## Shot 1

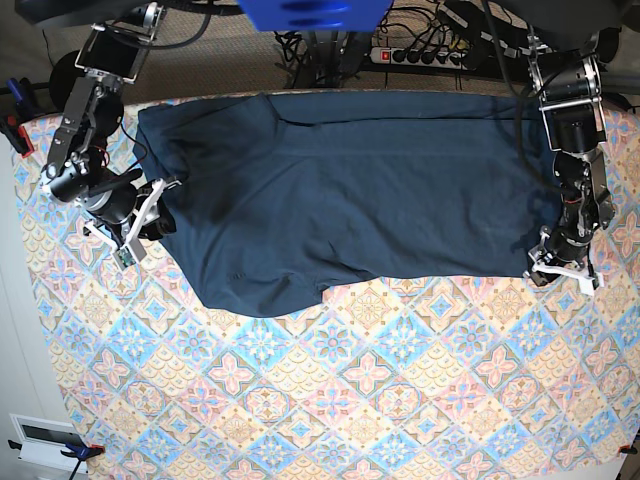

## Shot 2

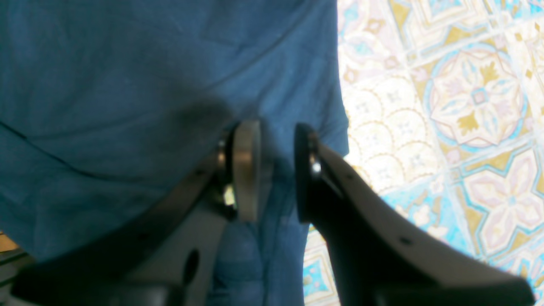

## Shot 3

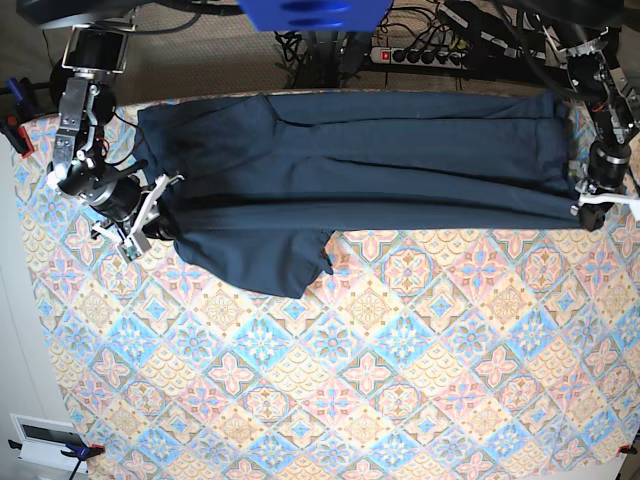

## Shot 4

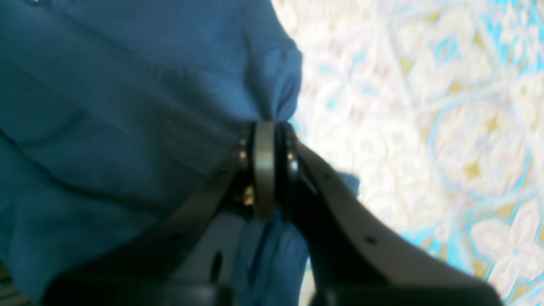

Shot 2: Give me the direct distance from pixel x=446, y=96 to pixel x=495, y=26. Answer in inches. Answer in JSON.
{"estimate_in": 2.8}
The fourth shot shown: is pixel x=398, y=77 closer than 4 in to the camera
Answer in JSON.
{"estimate": false}
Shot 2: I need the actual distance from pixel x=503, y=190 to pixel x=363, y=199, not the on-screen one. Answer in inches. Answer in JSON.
{"estimate_in": 8.0}
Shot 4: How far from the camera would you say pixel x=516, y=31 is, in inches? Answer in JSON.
{"estimate_in": 8.0}
